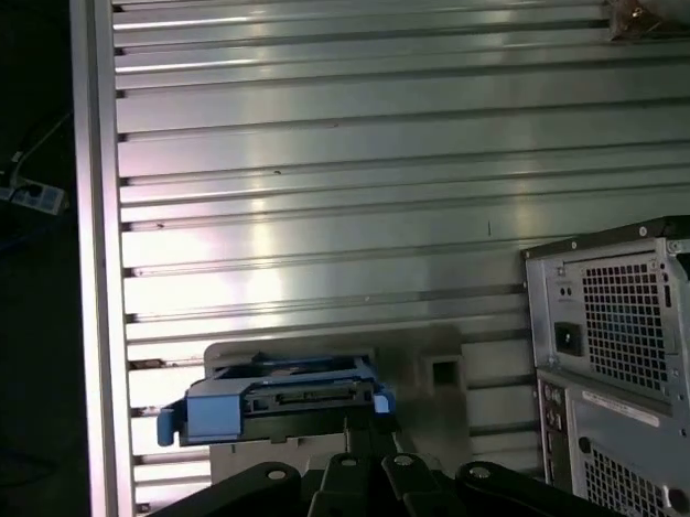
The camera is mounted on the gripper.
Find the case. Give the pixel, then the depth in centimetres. (618, 358), 28.2 centimetres
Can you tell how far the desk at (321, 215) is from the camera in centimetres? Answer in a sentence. The desk at (321, 215) sits about 38.4 centimetres away.
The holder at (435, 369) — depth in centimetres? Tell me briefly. Looks like 34.7 centimetres.
